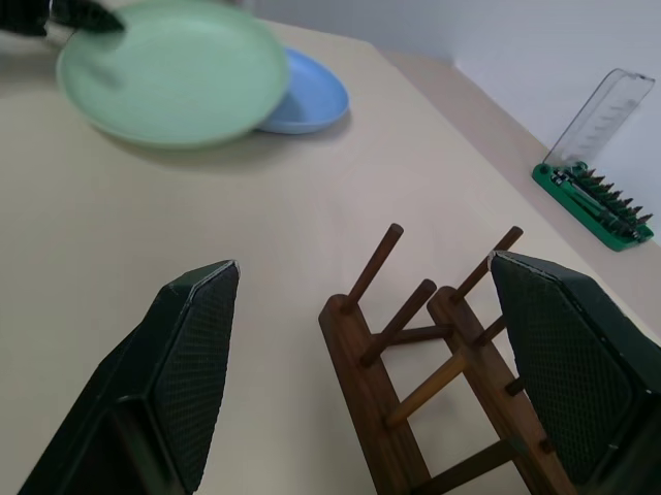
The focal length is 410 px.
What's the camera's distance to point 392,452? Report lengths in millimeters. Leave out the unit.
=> 210
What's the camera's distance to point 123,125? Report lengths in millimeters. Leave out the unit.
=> 327
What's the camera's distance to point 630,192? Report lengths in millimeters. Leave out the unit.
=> 575
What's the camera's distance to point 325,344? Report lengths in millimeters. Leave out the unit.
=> 264
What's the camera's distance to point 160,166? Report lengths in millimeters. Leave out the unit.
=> 317
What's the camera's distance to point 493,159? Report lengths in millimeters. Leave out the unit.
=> 561
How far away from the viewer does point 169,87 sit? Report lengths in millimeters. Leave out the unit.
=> 376
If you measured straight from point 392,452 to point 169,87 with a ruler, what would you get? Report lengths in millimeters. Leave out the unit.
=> 355
